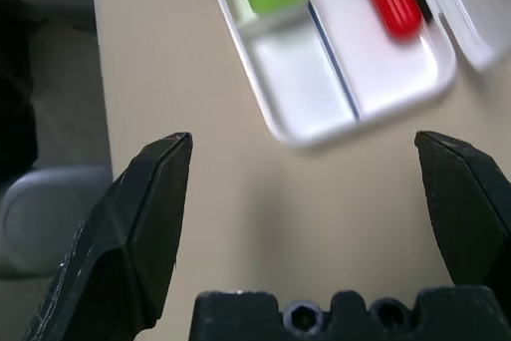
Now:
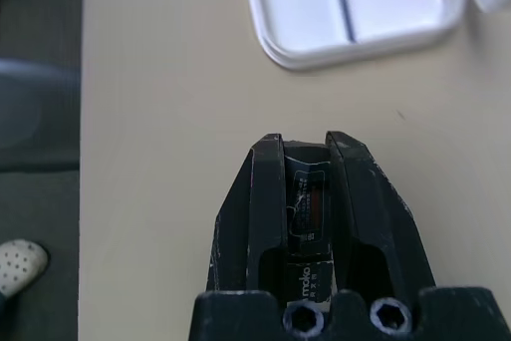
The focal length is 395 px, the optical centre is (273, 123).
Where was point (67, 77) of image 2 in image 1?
[104, 173]
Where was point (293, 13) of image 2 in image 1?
[296, 99]
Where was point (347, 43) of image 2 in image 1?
[353, 118]
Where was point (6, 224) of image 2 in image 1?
hidden
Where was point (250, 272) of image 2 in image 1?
on the gripper
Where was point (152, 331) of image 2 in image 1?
out of view
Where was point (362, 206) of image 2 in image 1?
on the gripper
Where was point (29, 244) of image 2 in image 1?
hidden
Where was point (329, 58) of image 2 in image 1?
[338, 135]
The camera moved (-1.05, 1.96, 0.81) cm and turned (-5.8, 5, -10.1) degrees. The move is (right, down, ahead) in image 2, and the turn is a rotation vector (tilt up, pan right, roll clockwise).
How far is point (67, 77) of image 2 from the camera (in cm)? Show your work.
Same point in image 1: (104, 173)
Lens distortion: small
Without the rotation = (104, 173) rotated by (5.8, -5, 10.1) degrees = (60, 100)
Shift in y = 100 - 77 = 23 px
Pixels from centre = 100 - 123 = -23 px
Depth = (focal length × move down - pixels from centre × move ahead) / shift = (395 × 1.96 - (-23) × 0.81) / 23 = (774.2 - (-18.63)) / 23 = 792.83 / 23 = 34.5 cm
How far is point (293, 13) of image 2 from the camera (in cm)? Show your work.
Same point in image 1: (296, 99)
Lens distortion: small
Without the rotation = (296, 99) rotated by (5.8, -5, 10.1) degrees = (269, 60)
Shift in y = 60 - 13 = 47 px
Pixels from centre = 60 - 123 = -63 px
Depth = (focal length × move down - pixels from centre × move ahead) / shift = (395 × 1.96 - (-63) × 0.81) / 47 = (774.2 - (-51.03)) / 47 = 825.23 / 47 = 17.6 cm
